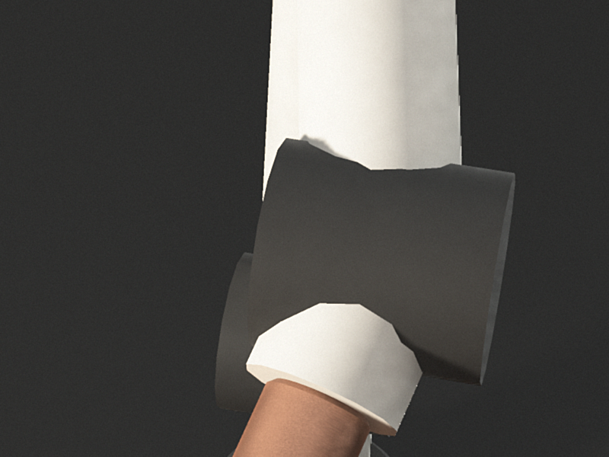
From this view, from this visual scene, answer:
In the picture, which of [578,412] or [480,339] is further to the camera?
[578,412]

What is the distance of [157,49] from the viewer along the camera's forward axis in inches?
74.11

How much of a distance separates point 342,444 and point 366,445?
439 mm

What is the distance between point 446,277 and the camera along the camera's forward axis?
991 millimetres

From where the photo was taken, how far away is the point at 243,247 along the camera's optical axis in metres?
1.715

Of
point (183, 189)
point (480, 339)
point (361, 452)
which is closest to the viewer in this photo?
point (480, 339)

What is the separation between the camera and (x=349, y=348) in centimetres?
99.6

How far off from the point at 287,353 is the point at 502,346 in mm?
664

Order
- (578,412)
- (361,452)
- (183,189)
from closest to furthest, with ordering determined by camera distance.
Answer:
(361,452) < (578,412) < (183,189)

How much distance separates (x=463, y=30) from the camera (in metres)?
1.912

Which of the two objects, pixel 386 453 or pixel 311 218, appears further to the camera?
pixel 386 453

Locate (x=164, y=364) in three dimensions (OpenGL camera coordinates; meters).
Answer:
(-0.099, -0.097, -1.625)

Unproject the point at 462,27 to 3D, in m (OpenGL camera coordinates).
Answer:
(0.132, 0.169, -1.915)

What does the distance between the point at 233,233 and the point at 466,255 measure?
29.36 inches

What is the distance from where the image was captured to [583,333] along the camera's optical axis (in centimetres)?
165.9

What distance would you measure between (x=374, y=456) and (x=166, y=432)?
15.3 cm

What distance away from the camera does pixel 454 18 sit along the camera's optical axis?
106.7 centimetres

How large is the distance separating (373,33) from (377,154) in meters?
0.058

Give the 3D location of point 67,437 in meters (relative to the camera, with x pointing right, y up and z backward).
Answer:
(-0.163, -0.144, -1.573)

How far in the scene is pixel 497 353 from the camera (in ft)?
5.389

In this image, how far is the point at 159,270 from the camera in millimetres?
1695

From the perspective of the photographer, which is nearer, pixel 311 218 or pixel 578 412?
pixel 311 218
